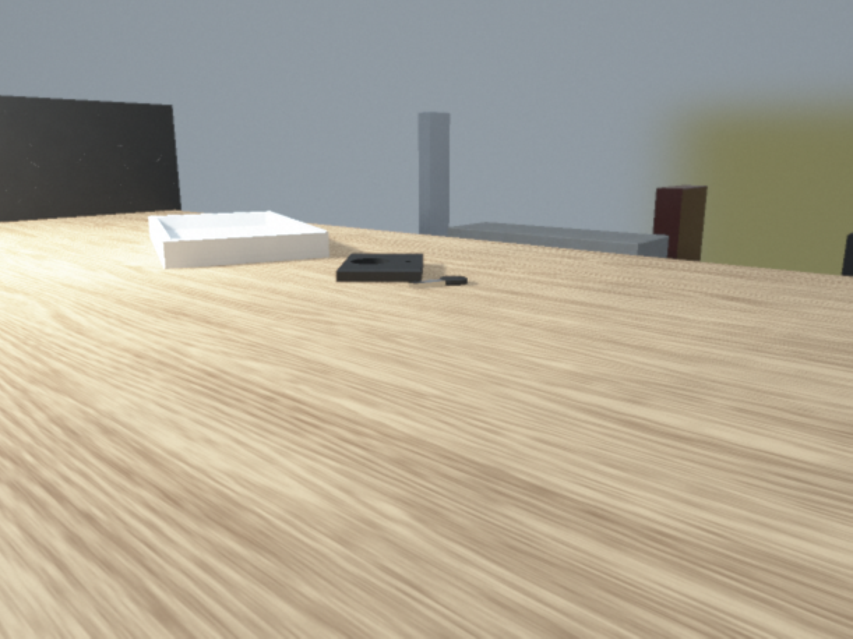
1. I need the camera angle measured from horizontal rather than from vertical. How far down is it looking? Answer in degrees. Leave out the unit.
15
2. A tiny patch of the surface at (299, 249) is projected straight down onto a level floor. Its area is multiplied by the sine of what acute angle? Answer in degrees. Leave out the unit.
0
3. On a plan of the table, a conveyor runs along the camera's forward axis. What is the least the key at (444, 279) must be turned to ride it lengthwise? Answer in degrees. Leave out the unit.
72
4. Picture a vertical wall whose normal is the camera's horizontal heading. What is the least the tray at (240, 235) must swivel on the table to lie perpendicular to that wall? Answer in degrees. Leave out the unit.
26
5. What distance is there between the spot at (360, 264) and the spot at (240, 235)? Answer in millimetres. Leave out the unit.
244
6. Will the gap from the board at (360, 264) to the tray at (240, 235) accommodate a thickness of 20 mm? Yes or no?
yes
